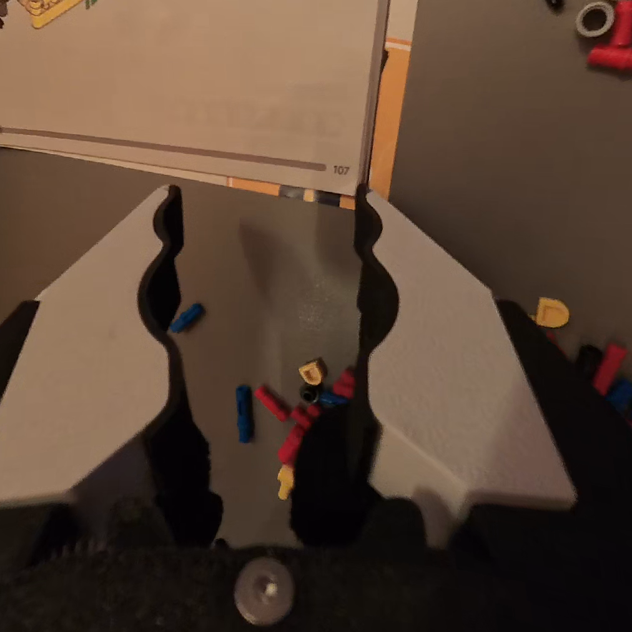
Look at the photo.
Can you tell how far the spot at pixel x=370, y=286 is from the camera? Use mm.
about 108 mm
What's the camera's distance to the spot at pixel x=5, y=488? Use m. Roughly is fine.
about 0.06 m
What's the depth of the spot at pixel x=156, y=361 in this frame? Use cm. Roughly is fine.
about 8 cm
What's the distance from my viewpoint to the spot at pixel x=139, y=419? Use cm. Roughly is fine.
about 7 cm
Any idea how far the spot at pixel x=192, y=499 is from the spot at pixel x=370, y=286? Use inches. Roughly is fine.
about 7 in
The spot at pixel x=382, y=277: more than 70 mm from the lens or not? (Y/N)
Y
